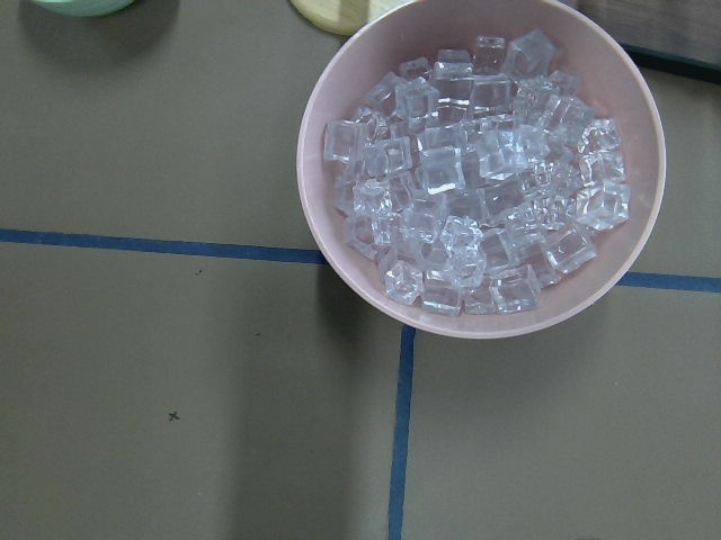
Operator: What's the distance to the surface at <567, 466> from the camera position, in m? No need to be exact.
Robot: 0.36 m.
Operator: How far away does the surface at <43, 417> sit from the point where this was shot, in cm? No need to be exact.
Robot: 39 cm.
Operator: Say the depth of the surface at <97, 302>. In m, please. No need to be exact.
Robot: 0.40 m.
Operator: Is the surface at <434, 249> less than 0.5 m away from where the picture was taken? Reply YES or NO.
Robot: YES.
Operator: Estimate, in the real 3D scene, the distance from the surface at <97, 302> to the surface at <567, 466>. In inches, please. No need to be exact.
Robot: 14 in.
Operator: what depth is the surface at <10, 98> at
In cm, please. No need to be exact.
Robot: 42 cm.
